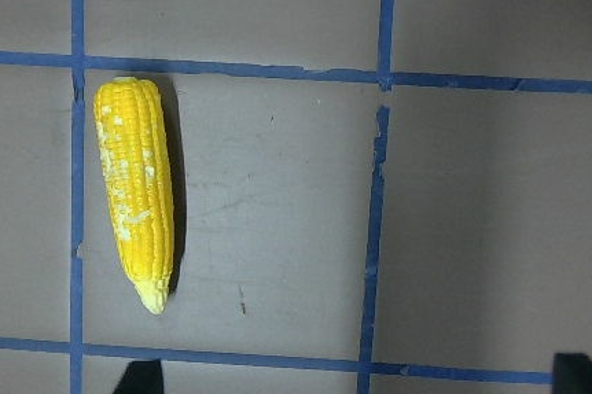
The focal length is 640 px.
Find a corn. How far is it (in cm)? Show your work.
Position in the image: (129, 126)
Edges: (123, 77), (156, 313)
Size in pixels = sqrt((156 - 123)**2 + (313 - 77)**2) = 238 px
Real size ~ 18.2 cm
Depth = focal length * real size / size in pixels = 640 * 18.2 / 238 = 48.9 cm
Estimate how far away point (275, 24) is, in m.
0.482
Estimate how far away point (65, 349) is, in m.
0.527
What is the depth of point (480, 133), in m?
0.491
